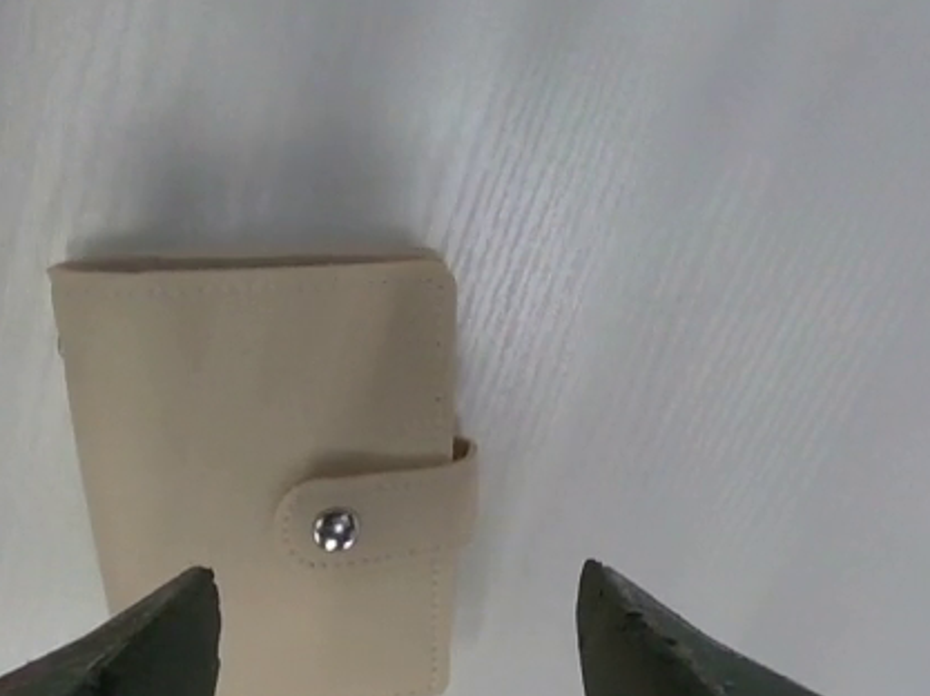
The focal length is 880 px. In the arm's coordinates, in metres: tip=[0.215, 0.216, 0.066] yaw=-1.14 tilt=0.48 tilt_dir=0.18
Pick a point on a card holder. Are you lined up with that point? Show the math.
Card holder: pixel (266, 404)
Spot straight below the gripper: (377, 491)
Error right in the image ≈ -0.022 m
Error up in the image ≈ 0.020 m
Image right, in the arm's axes = (cos(yaw), sin(yaw)) = (cos(-1.14), sin(-1.14)) = (0.418, -0.909)
Image up, in the arm's axes = (-sin(yaw), cos(yaw)) = (0.909, 0.418)
Move = error right × image right + error up × image up = -0.022 × (0.418, -0.909) + 0.020 × (0.909, 0.418) = (0.009, 0.028) m
Goal = tip + move = (0.215, 0.216) + (0.009, 0.028) = (0.224, 0.244) m
Length of the move = √(0.009² + 0.028²) = 0.029 m
Lined up (within 0.02 m)? 0.029 ≥ 0.02, so no
